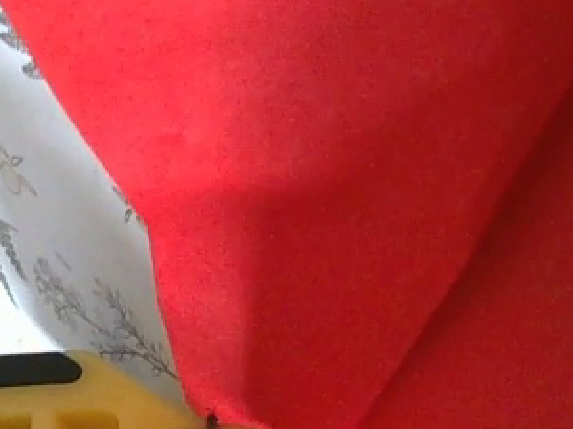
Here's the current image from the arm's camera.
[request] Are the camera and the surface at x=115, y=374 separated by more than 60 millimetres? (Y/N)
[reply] Y.
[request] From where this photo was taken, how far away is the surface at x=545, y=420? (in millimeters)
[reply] 71 millimetres.
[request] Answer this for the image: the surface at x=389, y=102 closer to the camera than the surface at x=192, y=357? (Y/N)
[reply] Y.
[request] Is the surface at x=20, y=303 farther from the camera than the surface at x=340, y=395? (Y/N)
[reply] Y.
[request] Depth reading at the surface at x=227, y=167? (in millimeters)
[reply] 74 millimetres.
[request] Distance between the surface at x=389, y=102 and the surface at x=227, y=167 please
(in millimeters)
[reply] 19 millimetres.
